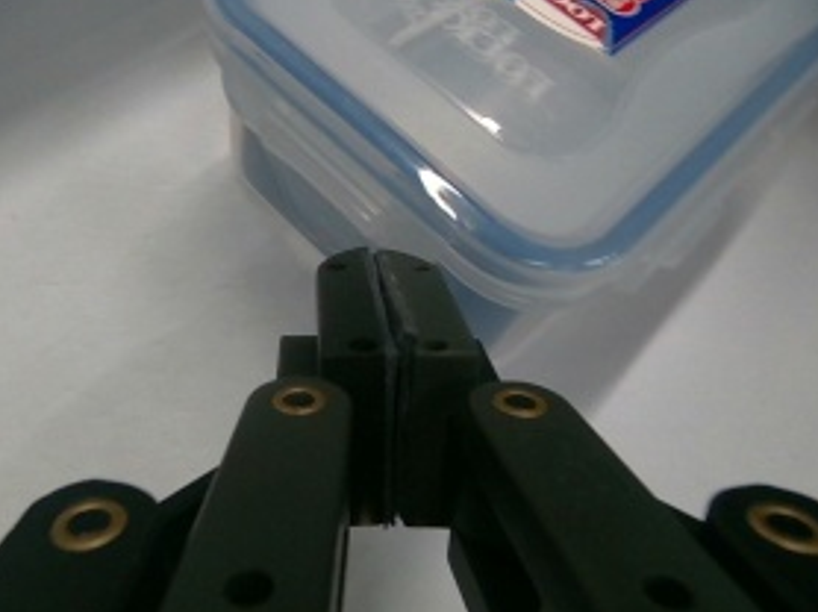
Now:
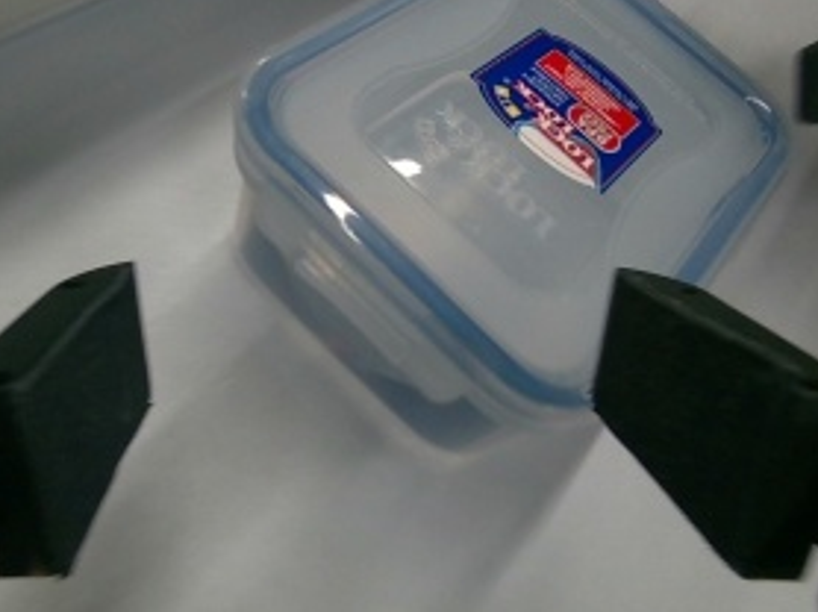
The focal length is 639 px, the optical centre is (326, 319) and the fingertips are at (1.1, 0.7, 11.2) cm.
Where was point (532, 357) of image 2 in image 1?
[525, 221]
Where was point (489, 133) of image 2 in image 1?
out of view
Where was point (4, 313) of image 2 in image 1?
[7, 225]
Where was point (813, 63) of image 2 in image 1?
out of view
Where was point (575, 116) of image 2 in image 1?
out of view
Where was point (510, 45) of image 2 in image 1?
out of view
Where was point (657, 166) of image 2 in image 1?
[685, 29]
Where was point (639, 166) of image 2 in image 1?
[661, 29]
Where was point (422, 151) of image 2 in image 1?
[401, 16]
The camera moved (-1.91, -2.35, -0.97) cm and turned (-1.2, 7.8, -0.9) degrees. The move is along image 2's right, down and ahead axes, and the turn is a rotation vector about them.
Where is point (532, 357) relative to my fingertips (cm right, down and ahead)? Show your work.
Same point in image 1: (525, 221)
Lens distortion: small
Without the rotation = (525, 221) rotated by (1.2, -7.8, 0.9) degrees = (435, 213)
Shift in y = 213 - 357 = -144 px
Pixels from centre = 213 - 319 = -106 px
Depth = (focal length * move down - pixels from centre * move ahead) / shift = (639 * (-2.35) - (-106) * (-0.97)) / (-144) = (-1501.65 - 102.82) / (-144) = -1604.47 / (-144) = 11.1 cm
Right of the camera = (x - centre x) * depth / focal length = (532 - 326) * 11.1 / 639 = 3.6 cm
Down from the camera = (y - centre y) * depth / focal length = (357 - 319) * 11.1 / 639 = 0.7 cm
From the fingertips = (right, down, depth) - fingertips = (3.6, 0.7, 11.1) - (1.1, 0.7, 11.2) = (2.5, 0.0, -0.1) cm
If I closed now, would that point be between the fingertips? maybe
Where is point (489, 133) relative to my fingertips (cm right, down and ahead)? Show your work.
Same point in image 1: out of view, so can't triangulate
Depth by eye: about 12.5 cm
Right of the camera = (x - centre x) * depth / focal length = (489 - 326) * 12.5 / 639 = 3.2 cm
Down from the camera = (y - centre y) * depth / focal length = (133 - 319) * 12.5 / 639 = -3.6 cm
From the fingertips = (right, down, depth) - fingertips = (3.2, -3.6, 12.5) - (1.1, 0.7, 11.2) = (2.1, -4.3, 1.3) cm
If I closed now, would that point be between the fingertips? no
